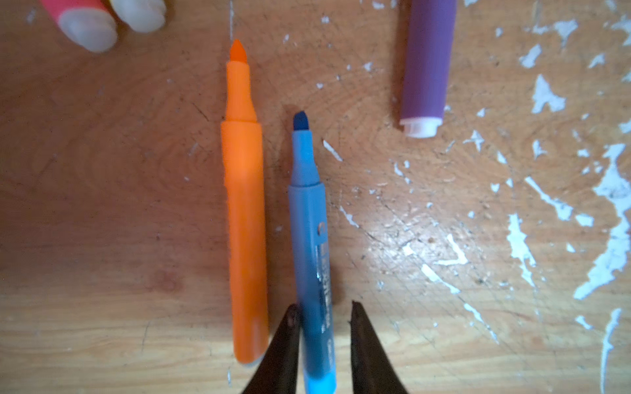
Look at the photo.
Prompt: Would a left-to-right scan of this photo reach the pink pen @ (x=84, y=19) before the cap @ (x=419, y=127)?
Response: yes

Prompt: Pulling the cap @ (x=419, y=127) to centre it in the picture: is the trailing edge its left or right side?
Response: right

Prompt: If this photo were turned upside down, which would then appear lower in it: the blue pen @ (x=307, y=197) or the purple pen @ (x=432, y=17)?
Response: the purple pen

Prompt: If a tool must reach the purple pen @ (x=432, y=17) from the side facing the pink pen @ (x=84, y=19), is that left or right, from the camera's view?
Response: left

